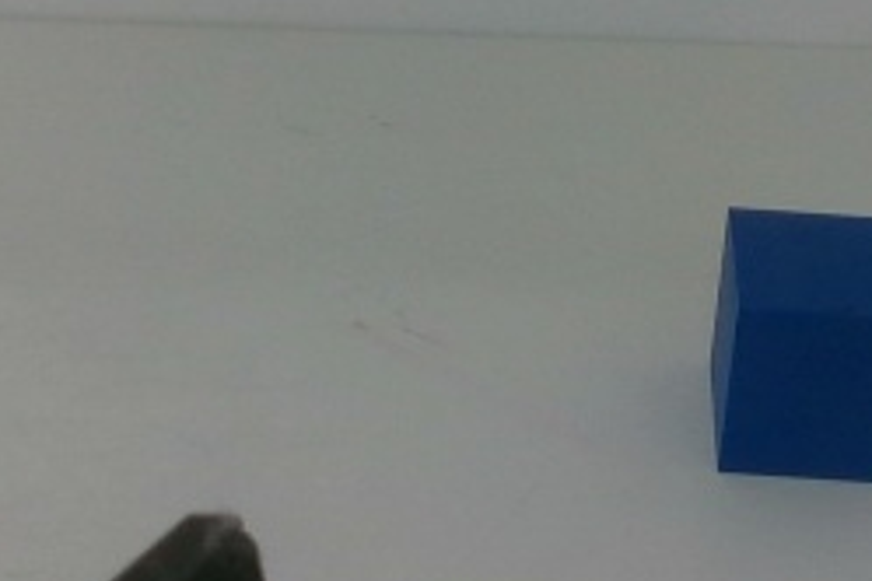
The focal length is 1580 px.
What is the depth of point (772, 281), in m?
0.379
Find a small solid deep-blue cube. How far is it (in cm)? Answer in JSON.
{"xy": [835, 316], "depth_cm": 36.8}
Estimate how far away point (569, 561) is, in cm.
36.2
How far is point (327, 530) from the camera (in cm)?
36.7
